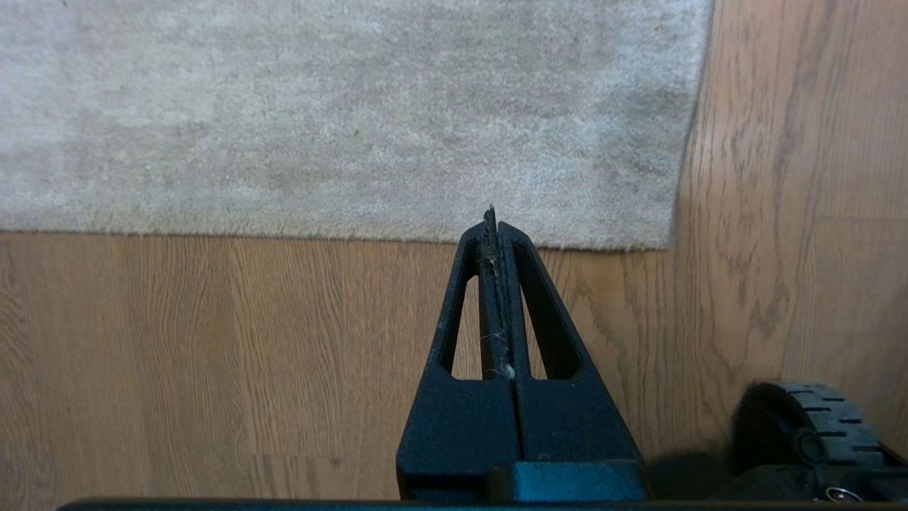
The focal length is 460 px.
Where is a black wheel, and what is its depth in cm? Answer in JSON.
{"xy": [783, 409], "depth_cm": 45.8}
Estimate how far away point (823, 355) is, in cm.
51.7
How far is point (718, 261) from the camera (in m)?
0.498
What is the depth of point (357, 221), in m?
0.493
